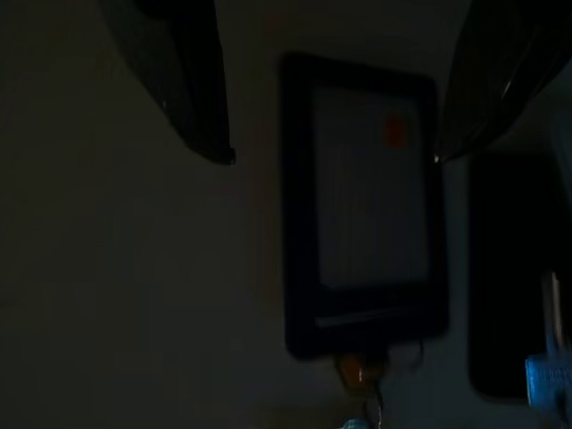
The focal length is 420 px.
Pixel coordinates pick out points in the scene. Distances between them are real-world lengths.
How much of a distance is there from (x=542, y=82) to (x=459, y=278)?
0.402ft

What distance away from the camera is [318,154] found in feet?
0.600

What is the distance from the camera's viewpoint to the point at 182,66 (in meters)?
0.073

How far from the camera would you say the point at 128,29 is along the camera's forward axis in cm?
6.9

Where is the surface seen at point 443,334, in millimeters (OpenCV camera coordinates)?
(67, 51, 177)

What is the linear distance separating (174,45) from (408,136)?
5.59 inches

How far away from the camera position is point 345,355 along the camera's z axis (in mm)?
169

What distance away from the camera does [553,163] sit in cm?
19.9

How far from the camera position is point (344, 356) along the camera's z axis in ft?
0.553

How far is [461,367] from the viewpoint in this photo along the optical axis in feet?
0.568

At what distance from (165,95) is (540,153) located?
18.7 centimetres

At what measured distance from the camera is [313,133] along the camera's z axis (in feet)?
0.601

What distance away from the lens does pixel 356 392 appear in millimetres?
166

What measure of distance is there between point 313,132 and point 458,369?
0.385 feet

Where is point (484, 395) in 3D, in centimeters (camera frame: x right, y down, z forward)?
(8.3, 7.6, 17.2)

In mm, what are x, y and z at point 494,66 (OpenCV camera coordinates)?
(39, -28, 77)
